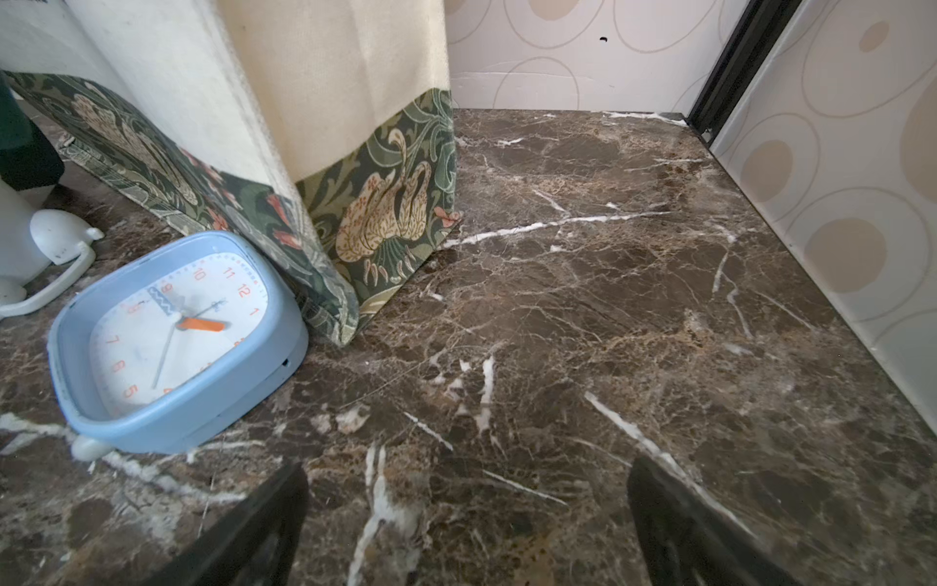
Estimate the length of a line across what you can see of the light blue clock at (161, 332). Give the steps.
Actual size ≈ 9.5 cm
Edges: (127, 264), (213, 435)
Size in the image = √((213 − 127)² + (435 − 264)²) = 191 px
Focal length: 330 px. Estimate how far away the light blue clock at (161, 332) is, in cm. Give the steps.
Distance from the camera = focal length × actual size ÷ size in the image = 330 × 9.5 ÷ 191 = 16.4 cm
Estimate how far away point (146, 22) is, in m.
0.095
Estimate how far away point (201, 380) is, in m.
0.135
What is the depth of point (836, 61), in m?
0.281
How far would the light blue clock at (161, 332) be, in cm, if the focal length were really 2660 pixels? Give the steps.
Distance from the camera = focal length × actual size ÷ size in the image = 2660 × 9.5 ÷ 191 = 132.3 cm
